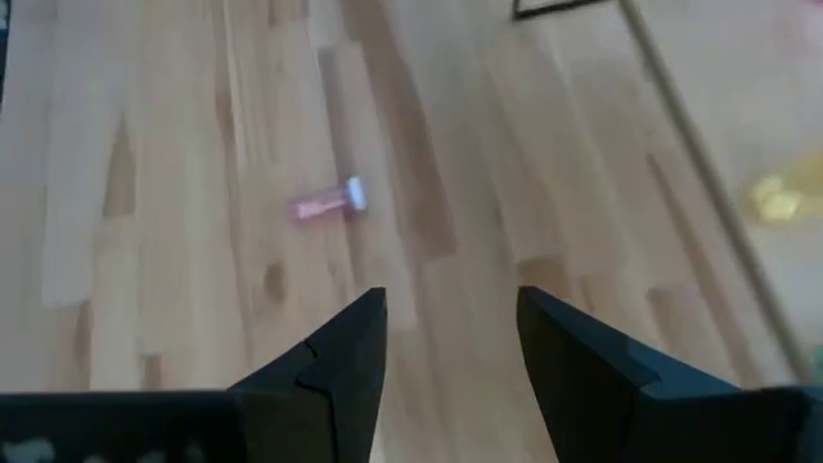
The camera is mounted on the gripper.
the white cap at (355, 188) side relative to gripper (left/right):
Left.
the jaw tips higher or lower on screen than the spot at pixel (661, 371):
Higher.
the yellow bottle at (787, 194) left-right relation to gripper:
Right.
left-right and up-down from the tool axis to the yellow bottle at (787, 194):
Right 30 centimeters, down 4 centimeters.
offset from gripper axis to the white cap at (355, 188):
Left 6 centimeters, down 3 centimeters.
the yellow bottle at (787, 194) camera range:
35 centimeters.
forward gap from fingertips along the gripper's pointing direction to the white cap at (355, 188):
24 centimeters.
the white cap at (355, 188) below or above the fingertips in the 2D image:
Above.
